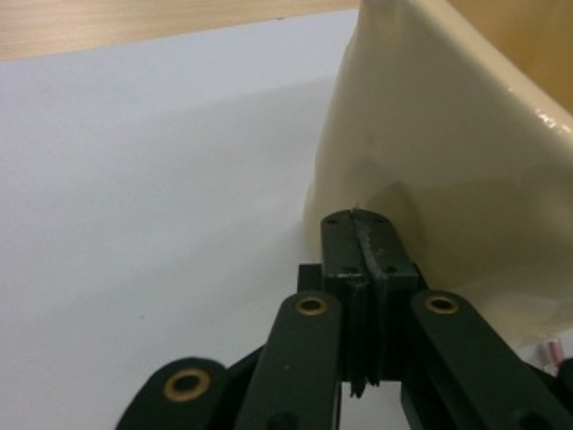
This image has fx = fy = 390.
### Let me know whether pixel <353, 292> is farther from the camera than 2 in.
yes

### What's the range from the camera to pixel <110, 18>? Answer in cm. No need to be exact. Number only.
26

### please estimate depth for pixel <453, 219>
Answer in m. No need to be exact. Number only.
0.08

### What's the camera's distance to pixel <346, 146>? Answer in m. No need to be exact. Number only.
0.10

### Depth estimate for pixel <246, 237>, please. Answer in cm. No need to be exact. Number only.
17

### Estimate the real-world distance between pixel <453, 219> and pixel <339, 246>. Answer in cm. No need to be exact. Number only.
3

